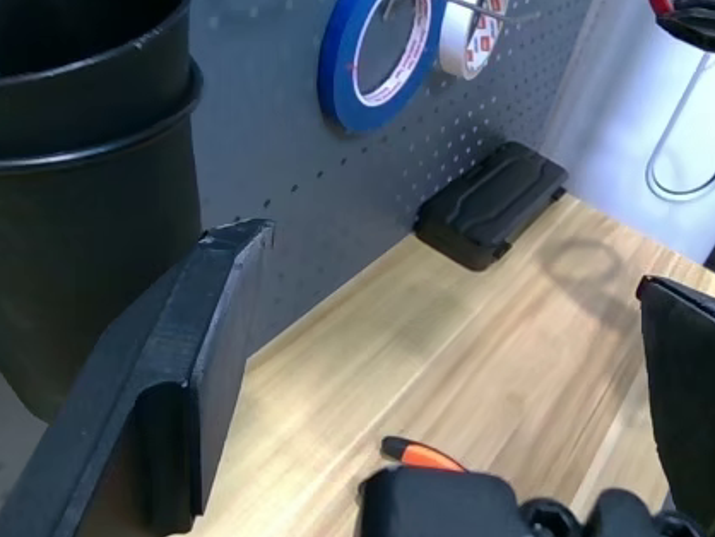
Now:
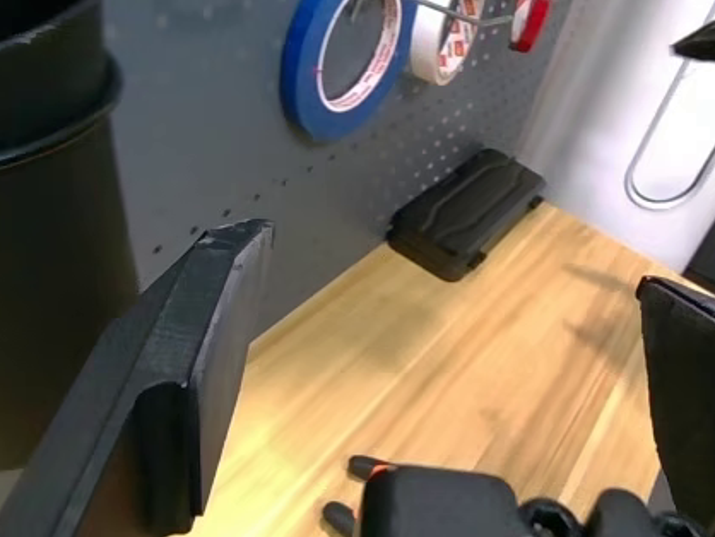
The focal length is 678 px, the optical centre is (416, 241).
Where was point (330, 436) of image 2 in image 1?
[364, 418]
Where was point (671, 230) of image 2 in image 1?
[692, 221]
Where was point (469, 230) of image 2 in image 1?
[494, 221]
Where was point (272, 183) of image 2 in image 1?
[309, 175]
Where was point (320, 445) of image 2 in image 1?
[355, 426]
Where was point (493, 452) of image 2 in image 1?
[520, 435]
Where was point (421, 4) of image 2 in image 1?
[450, 1]
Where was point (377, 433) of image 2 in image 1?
[408, 415]
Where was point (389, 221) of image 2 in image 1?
[416, 212]
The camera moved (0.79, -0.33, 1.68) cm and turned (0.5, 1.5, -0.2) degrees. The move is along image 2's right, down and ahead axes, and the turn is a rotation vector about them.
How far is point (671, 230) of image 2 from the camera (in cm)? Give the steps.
In image 1: (692, 221)
Lens distortion: small
Without the rotation = (692, 221) rotated by (-0.5, -1.5, 0.2) degrees = (672, 228)
Parallax in y = 228 - 230 = -2 px, too small to triangulate
Estimated depth ≈ 109.5 cm
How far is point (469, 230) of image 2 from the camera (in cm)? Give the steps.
In image 1: (494, 221)
Lens distortion: small
Without the rotation = (494, 221) rotated by (-0.5, -1.5, 0.2) degrees = (476, 227)
Parallax in x = 476 - 469 = 7 px, too small to triangulate
Estimated depth ≈ 62.5 cm
